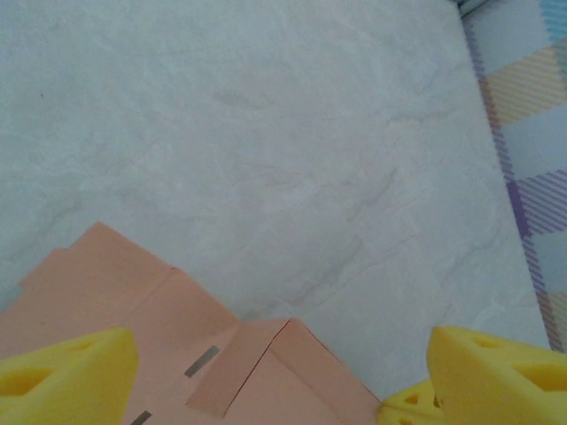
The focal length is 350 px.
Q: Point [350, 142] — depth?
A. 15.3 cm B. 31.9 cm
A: B.
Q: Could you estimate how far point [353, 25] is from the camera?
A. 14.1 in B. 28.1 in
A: A.
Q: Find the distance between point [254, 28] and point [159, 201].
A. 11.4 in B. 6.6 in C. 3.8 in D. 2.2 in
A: B.
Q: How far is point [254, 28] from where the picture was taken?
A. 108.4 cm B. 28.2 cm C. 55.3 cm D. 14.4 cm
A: B.
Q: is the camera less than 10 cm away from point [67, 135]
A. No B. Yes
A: A.
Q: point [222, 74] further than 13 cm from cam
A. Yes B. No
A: A.
